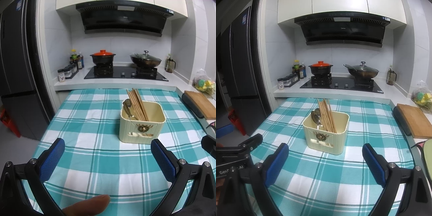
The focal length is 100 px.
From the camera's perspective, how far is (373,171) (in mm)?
82

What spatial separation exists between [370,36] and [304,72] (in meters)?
0.92

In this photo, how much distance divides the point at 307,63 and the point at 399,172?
1.41 meters

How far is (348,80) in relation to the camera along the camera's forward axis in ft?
3.55

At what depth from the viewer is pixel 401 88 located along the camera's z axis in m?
0.81

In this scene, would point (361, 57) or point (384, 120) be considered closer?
point (384, 120)

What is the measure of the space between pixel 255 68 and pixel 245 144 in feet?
2.95

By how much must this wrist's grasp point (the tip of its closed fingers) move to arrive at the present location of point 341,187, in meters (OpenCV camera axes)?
(0.056, 0.216, 0.135)

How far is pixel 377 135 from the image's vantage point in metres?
0.45

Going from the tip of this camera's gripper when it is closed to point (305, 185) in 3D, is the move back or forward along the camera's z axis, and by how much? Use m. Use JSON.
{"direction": "forward", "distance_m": 0.144}

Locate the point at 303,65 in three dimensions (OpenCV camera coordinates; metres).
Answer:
(-0.262, -0.557, 1.237)

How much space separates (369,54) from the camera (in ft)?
3.38

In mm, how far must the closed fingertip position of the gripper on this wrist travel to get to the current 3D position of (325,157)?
290

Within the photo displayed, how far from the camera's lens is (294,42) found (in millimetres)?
1126

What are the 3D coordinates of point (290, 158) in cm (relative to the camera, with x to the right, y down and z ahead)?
(-14.3, 20.7, 37.2)

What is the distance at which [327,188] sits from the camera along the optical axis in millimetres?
260

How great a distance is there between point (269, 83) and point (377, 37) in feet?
3.92

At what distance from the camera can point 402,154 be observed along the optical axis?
0.33 meters

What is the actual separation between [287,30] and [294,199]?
144.2 centimetres

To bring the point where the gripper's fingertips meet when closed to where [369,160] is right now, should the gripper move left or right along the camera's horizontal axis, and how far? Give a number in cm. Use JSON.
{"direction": "right", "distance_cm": 4.9}

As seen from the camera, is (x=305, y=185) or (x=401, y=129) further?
(x=401, y=129)

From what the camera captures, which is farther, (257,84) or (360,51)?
(360,51)

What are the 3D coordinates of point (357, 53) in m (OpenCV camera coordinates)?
(0.399, -0.665, 1.069)

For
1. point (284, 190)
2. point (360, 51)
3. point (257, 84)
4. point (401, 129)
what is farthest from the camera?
point (360, 51)

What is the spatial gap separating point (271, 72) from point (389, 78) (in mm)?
1269

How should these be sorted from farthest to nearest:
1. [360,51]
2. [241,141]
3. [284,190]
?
[241,141]
[360,51]
[284,190]

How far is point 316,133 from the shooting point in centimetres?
35.1
